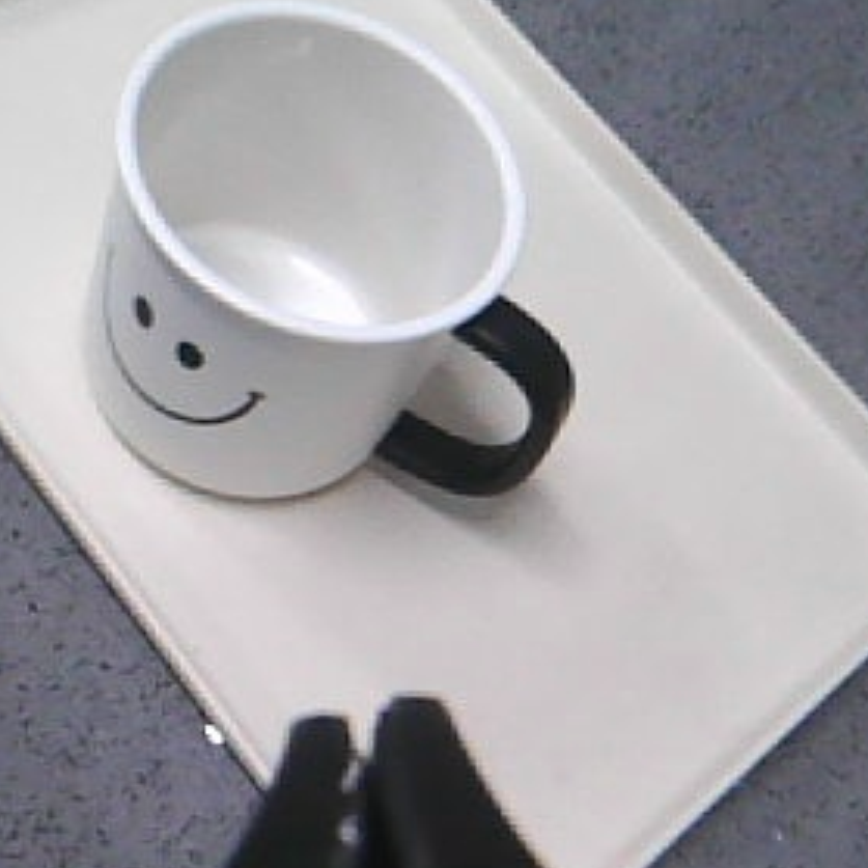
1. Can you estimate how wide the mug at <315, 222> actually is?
0.093 metres
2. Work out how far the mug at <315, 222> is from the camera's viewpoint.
0.406 metres
